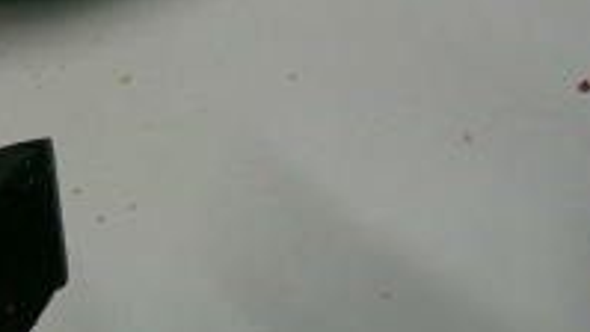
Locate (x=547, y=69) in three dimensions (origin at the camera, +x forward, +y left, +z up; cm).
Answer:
(13.6, -5.4, 2.1)

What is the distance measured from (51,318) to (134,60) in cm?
6.8

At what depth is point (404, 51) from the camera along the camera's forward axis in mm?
148

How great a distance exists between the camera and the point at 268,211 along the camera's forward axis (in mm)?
135

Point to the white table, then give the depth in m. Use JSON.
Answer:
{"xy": [458, 25], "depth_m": 0.148}

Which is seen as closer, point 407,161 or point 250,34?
point 407,161

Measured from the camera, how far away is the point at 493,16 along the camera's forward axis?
146 mm

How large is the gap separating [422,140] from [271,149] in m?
0.033

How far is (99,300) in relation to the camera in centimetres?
13.4

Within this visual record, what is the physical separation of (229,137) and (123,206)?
2.8 centimetres

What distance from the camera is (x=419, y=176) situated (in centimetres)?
13.0

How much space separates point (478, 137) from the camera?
0.431 ft

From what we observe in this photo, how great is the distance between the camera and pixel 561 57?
136 millimetres

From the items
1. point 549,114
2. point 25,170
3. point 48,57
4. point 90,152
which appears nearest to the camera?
point 25,170

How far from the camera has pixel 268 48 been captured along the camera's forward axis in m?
0.159

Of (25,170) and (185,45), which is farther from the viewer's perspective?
(185,45)

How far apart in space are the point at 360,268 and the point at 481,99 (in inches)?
1.77

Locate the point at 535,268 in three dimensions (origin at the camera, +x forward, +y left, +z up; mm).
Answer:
(115, -43, -18)
